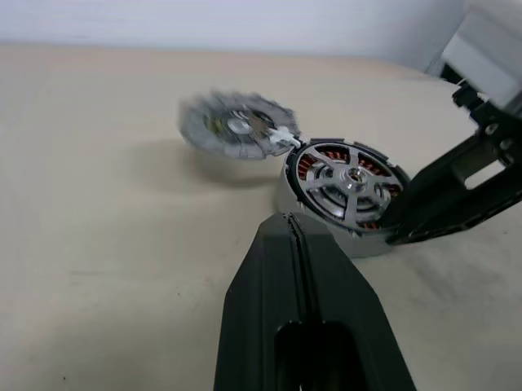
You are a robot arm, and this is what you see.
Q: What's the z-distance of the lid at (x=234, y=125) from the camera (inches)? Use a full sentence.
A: The camera is separated from the lid at (x=234, y=125) by 9.1 inches.
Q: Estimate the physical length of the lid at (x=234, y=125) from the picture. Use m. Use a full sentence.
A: The longest side of the lid at (x=234, y=125) is approximately 0.087 metres.
